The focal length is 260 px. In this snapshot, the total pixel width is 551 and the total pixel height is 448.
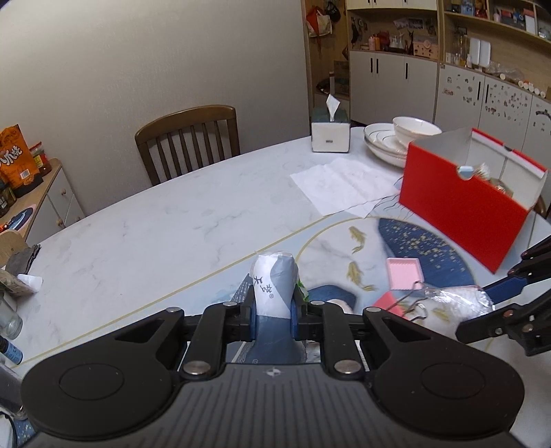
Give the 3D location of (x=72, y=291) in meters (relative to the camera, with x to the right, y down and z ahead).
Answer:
(-0.308, 0.095, 0.302)

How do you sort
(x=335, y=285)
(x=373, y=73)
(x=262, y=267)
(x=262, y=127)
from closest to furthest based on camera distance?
(x=262, y=267), (x=335, y=285), (x=262, y=127), (x=373, y=73)

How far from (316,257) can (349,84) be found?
2.644 metres

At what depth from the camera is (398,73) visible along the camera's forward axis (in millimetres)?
1763

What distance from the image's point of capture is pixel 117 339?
7.0 centimetres

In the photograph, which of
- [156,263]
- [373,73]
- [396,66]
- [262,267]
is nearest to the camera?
[262,267]

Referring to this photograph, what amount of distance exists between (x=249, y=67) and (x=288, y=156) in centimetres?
78.8

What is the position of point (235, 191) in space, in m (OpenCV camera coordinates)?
(-0.068, -0.070, 0.464)

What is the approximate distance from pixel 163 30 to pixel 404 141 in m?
1.000

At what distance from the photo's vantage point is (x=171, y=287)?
30.3 cm

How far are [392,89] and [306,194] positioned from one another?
7.150 ft

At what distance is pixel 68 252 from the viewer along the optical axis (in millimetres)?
373

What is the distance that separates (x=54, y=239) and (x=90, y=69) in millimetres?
745

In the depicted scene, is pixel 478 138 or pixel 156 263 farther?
pixel 478 138

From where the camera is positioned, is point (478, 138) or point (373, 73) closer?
point (478, 138)

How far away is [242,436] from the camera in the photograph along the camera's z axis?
1.48 inches

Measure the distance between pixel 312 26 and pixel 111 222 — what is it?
304.8 cm

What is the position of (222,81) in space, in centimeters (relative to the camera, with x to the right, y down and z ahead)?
(-22.7, -67.4, 102.0)

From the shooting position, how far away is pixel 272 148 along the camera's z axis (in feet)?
1.979

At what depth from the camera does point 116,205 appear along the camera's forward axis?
1.560 ft

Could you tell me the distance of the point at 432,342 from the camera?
0.205 feet

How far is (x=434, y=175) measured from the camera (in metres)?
0.310
